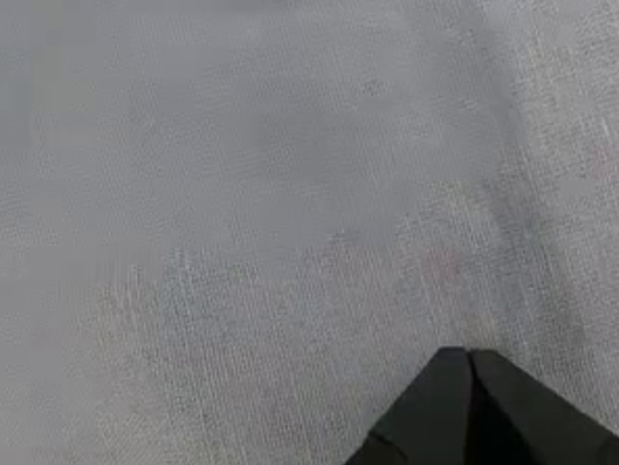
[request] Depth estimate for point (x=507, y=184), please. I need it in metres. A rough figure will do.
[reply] 0.10
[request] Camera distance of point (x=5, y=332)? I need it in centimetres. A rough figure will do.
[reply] 12
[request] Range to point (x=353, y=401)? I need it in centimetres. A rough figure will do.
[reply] 11
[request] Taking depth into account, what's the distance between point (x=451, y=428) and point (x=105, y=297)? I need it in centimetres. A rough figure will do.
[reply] 7
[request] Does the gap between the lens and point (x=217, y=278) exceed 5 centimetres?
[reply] yes
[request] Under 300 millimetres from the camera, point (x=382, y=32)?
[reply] yes
